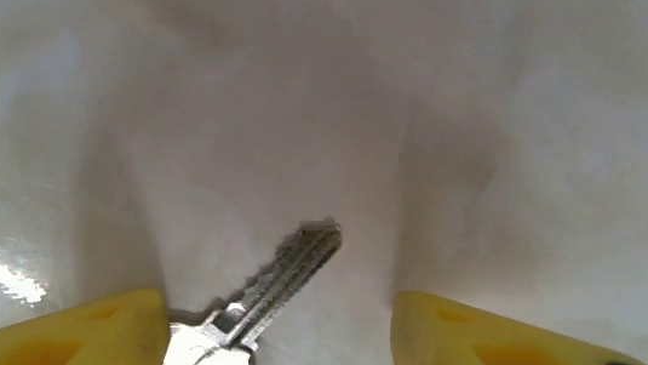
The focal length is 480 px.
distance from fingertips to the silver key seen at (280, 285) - 5 millimetres
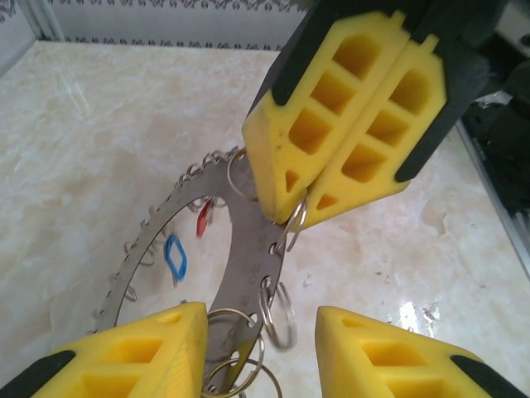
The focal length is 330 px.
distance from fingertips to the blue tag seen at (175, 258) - 246 millimetres
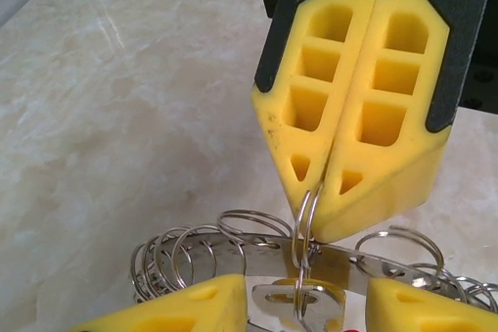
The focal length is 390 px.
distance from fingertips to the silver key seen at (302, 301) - 15 millimetres
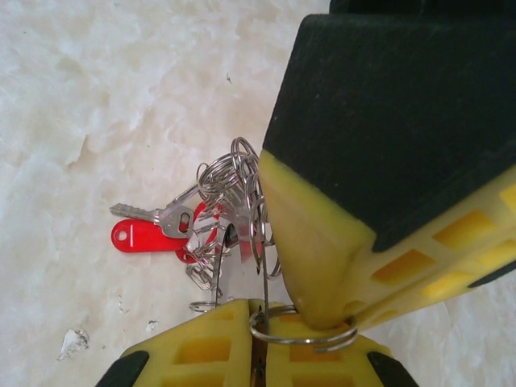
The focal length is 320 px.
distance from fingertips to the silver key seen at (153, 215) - 134 millimetres
